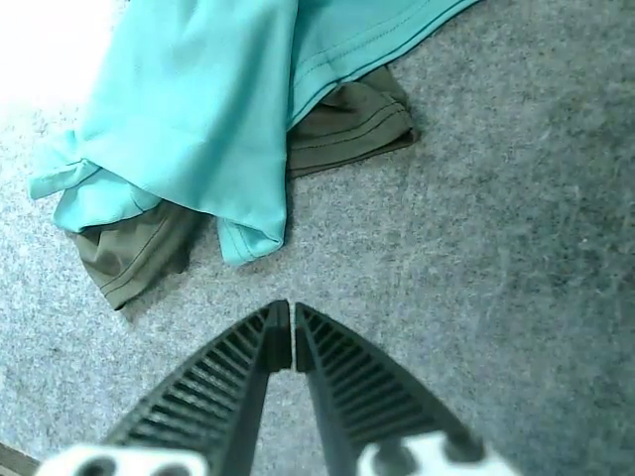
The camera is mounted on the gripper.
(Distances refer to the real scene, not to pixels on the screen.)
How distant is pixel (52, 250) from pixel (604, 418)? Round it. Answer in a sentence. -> distance from pixel (604, 418) to pixel (52, 250) is roughly 36 centimeters
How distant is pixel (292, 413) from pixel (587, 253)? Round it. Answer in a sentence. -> distance from pixel (587, 253) to pixel (292, 413) is roughly 18 centimeters
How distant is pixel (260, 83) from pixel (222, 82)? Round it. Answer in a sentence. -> distance from pixel (222, 82) to pixel (260, 83) is roughly 2 centimeters
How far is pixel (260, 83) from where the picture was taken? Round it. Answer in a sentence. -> Seen from the camera, pixel (260, 83) lies at a depth of 25 centimeters.
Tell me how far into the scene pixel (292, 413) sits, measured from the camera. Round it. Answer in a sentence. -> The distance between the lens and pixel (292, 413) is 26 centimeters.
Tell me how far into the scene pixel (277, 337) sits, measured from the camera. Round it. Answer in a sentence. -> The depth of pixel (277, 337) is 12 centimeters.
